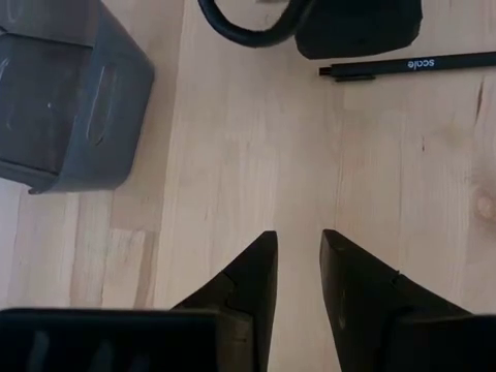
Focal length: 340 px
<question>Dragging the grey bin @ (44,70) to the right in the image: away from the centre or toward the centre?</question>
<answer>toward the centre</answer>
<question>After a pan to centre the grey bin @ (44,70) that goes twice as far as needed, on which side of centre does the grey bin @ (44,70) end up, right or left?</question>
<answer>right</answer>
